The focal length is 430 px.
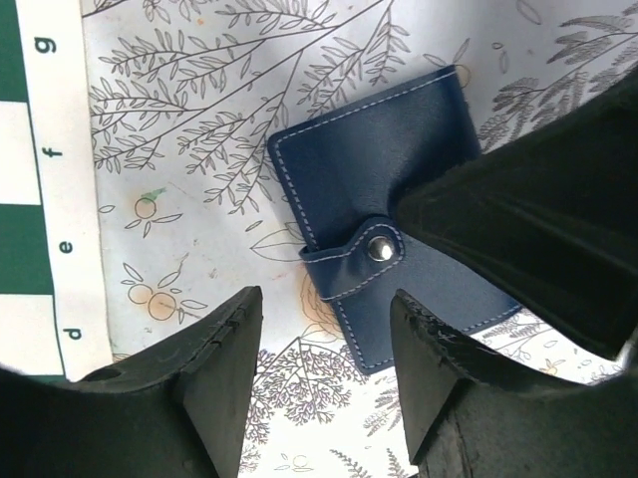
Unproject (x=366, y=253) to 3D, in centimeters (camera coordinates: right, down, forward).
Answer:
(1.8, 0.5, 16.2)

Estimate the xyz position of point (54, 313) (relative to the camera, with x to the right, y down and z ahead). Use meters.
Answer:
(-0.108, 0.030, 0.176)

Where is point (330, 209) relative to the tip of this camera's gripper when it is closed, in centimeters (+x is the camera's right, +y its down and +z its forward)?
(0.3, -3.1, 1.0)

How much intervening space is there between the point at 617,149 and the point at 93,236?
0.572ft

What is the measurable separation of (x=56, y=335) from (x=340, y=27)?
16.7 centimetres

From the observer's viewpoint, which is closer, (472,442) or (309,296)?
(472,442)

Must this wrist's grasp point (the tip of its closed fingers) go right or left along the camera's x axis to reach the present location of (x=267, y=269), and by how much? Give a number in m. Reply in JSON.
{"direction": "left", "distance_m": 0.023}

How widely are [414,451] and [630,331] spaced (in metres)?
0.059

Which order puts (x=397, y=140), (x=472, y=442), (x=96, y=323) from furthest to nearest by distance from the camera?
(x=96, y=323)
(x=397, y=140)
(x=472, y=442)

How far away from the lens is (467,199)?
0.427 ft

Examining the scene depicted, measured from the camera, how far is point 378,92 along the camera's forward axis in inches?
6.43

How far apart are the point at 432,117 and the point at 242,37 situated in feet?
0.243

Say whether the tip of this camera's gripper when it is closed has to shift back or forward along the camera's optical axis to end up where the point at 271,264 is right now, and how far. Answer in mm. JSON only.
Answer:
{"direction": "forward", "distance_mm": 30}

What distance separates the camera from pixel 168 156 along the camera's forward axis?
16.4 centimetres

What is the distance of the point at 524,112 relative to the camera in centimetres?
17.0

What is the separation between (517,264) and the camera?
0.124 metres

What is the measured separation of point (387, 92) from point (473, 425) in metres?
0.124

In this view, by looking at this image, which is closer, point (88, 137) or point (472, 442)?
point (472, 442)

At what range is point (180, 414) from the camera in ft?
0.225

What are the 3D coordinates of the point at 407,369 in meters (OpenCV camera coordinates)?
(0.023, 0.034, 0.110)

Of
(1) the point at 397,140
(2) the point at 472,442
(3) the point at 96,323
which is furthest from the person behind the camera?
(3) the point at 96,323

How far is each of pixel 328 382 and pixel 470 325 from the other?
69 mm

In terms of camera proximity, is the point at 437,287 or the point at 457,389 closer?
the point at 457,389

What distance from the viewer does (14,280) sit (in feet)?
0.561

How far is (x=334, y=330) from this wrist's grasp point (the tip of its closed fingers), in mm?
45

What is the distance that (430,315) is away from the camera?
11.6 centimetres

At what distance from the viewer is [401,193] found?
6.26 inches
